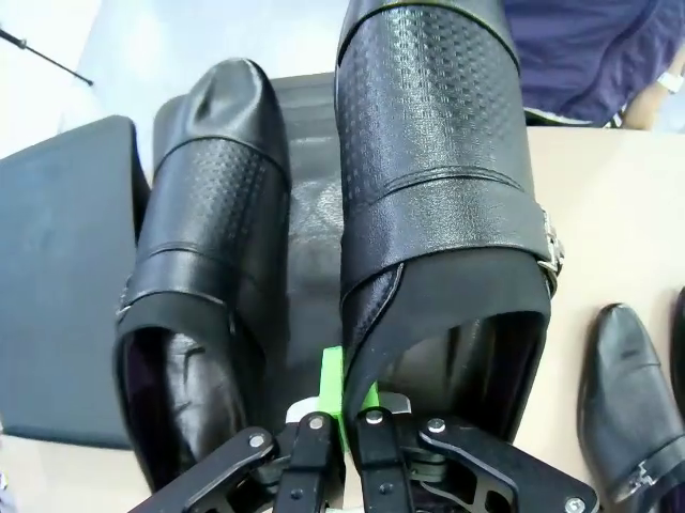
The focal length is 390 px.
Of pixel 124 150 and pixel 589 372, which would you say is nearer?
pixel 124 150

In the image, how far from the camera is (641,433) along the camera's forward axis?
239mm

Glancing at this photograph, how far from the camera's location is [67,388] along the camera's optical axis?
24.0 centimetres

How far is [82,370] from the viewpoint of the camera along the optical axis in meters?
0.24

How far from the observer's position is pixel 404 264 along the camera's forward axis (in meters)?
0.10

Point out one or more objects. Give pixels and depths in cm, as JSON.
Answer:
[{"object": "shoe", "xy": [440, 214], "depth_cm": 9.5}]

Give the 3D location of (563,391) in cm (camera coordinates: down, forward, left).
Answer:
(11.7, 30.4, -19.7)

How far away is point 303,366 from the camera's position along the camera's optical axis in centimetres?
24.1

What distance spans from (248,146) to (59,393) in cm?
24.9

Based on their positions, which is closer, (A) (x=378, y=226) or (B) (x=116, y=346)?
(A) (x=378, y=226)

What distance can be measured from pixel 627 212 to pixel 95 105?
200.2cm

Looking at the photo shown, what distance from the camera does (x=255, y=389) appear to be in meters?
0.17

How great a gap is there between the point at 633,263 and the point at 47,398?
0.56m

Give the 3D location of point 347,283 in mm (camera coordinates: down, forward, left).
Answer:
(6, 108, 0)

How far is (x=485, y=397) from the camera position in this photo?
5.05 inches

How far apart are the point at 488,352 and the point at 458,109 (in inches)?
3.13

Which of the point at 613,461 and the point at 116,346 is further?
the point at 613,461

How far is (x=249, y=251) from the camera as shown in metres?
0.18
